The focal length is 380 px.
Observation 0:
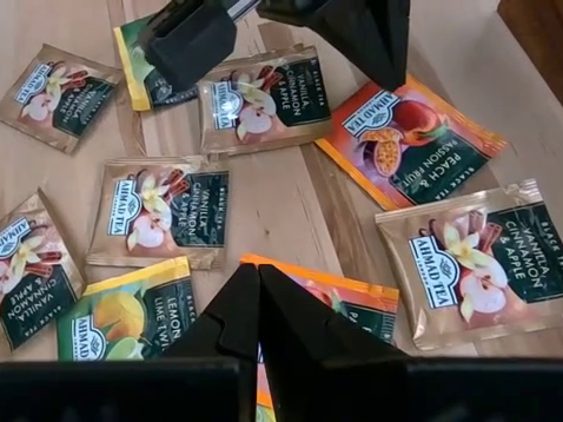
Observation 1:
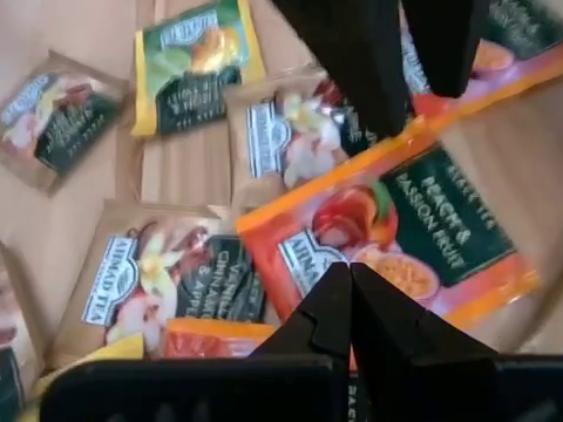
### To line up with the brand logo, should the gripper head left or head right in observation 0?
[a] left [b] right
b

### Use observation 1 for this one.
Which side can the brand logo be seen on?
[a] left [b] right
a

